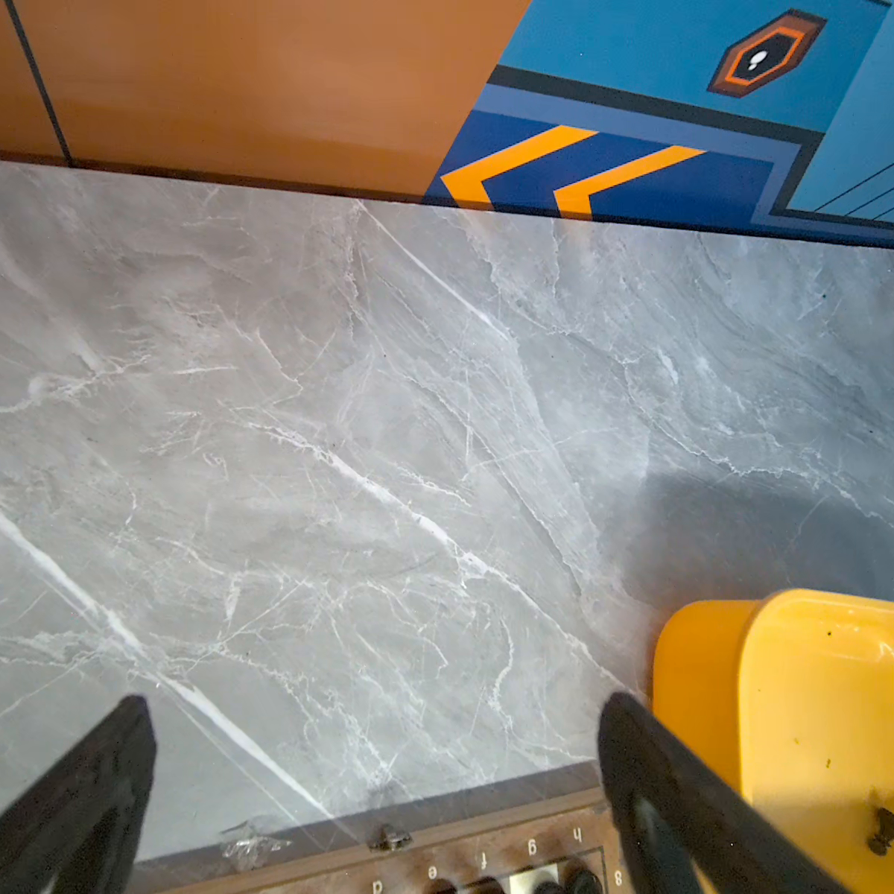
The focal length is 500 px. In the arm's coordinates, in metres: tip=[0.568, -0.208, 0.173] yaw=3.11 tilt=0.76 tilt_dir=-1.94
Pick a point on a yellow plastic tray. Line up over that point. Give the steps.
Yellow plastic tray: pixel (851, 705)
Spot straight below the gripper: (275, 634)
Error right in the image ~ 0.373 m
Error up in the image ~ -0.054 m
Image right, in the arm's axes = (cos(yaw), sin(yaw)) = (cos(3.11), sin(3.11)) = (-1.000, 0.032)
Image up, in the arm's axes = (-sin(yaw), cos(yaw)) = (-0.032, -1.000)
Move = error right * image right + error up * image up = 0.373 * (-1.000, 0.032) + (-0.054) * (-0.032, -1.000) = (-0.371, 0.066) m
Target = tip + move = (0.568, -0.208) + (-0.371, 0.066) = (0.197, -0.142) m
Length of the move = sqrt((-0.371)**2 + 0.066**2) = 0.377 m
Lined up before the move (within 0.02 m)? 0.377 >= 0.02, so no
